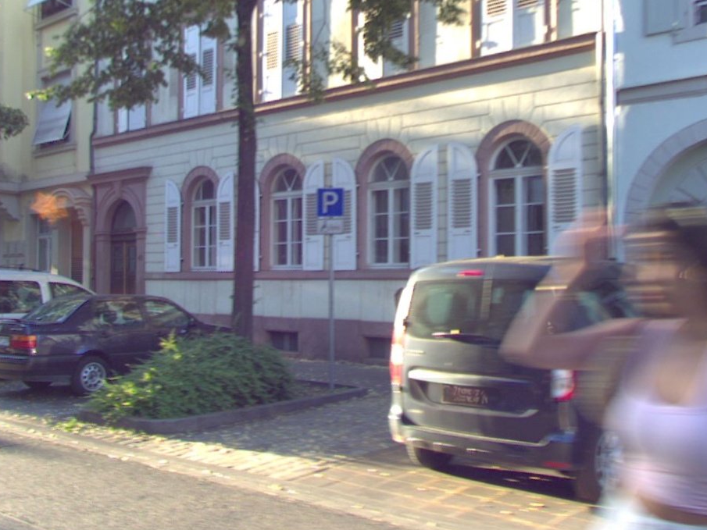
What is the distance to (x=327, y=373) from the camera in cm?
1354

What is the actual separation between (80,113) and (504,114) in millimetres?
13011

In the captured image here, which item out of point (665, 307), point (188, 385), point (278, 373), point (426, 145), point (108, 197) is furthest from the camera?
point (108, 197)

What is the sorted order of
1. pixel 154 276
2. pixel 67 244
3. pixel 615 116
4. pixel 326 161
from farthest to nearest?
pixel 67 244 → pixel 154 276 → pixel 326 161 → pixel 615 116

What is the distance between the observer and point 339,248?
49.9 feet

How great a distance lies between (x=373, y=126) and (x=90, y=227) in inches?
378

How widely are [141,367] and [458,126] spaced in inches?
278

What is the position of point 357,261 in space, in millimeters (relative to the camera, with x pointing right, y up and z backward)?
(67, 54, -14988)

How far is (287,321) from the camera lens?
52.3 ft

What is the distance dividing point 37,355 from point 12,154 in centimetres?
1483

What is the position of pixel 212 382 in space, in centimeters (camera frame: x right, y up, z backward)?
(-166, -134, -910)

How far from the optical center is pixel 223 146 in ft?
57.3

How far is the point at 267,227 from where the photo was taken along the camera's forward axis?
16.7 m

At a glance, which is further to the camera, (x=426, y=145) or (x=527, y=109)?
(x=426, y=145)

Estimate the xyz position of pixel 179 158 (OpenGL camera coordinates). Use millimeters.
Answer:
(-4146, 2474, -18413)

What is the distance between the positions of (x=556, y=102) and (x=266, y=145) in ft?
21.4

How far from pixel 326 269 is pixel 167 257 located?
5027 millimetres

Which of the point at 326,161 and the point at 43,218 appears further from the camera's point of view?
the point at 43,218

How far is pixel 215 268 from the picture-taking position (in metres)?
17.8

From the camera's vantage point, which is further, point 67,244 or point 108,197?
point 67,244

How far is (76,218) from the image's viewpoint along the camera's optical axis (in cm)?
2179

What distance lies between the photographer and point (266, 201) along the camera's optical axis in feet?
54.9

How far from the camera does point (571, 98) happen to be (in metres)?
12.4
